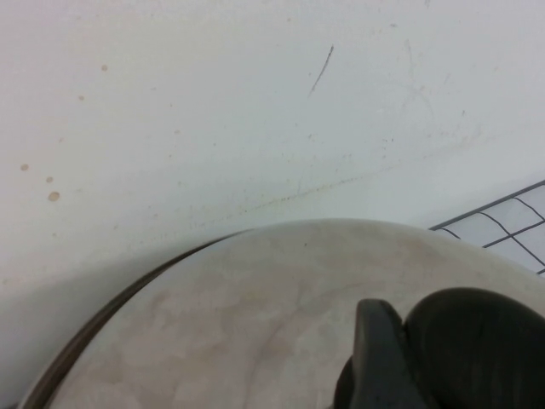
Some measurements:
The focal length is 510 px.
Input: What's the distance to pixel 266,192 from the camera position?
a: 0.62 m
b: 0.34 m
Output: b: 0.34 m
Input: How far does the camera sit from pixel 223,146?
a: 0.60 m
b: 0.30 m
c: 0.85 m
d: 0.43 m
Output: b: 0.30 m
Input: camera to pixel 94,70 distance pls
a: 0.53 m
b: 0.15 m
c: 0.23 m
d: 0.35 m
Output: c: 0.23 m
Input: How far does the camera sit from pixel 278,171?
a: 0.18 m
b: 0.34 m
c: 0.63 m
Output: b: 0.34 m
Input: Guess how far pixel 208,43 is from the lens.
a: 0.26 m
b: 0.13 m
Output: a: 0.26 m
